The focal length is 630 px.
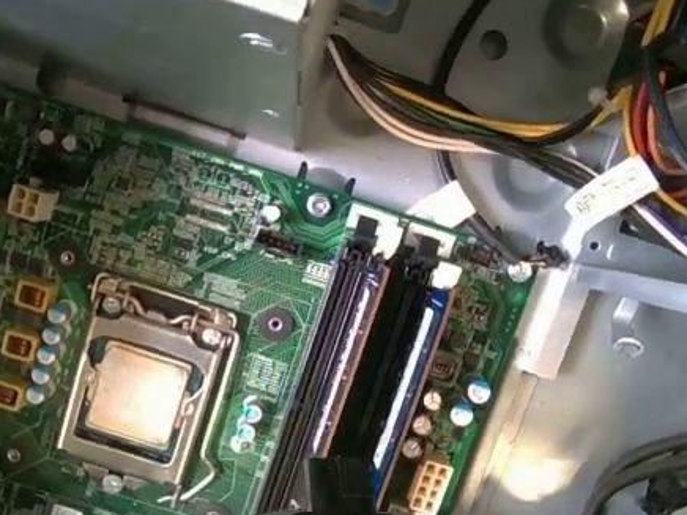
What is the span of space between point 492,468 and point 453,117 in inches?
5.17

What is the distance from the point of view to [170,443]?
0.21m

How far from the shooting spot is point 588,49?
0.744 feet

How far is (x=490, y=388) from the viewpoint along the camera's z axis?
214 mm

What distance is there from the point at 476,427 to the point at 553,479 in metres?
0.05

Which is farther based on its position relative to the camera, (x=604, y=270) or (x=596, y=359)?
(x=596, y=359)

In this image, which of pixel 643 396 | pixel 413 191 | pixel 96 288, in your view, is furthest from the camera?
pixel 643 396

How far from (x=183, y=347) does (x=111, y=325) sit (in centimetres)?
2.6

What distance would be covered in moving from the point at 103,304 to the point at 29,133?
6.2 cm

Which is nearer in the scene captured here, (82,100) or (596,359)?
(82,100)

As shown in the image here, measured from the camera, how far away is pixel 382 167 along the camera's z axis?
22.2 cm

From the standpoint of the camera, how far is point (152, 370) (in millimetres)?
206

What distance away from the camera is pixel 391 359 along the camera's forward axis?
0.647 feet

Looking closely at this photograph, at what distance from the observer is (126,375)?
8.08 inches

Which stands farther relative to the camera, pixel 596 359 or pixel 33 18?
pixel 596 359

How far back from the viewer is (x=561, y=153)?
0.22 meters

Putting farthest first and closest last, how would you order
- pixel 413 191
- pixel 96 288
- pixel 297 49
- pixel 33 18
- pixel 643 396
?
pixel 643 396, pixel 413 191, pixel 96 288, pixel 33 18, pixel 297 49

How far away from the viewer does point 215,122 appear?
8.02 inches

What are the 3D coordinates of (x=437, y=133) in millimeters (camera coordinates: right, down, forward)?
(30, -41, 211)

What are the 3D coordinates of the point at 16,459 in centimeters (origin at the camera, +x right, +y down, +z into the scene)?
(-11.7, 7.2, 20.9)

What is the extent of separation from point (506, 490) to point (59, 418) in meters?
0.17

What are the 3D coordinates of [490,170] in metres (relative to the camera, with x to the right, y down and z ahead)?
(0.051, -0.030, 0.226)

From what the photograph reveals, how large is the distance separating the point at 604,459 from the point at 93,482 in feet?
0.63
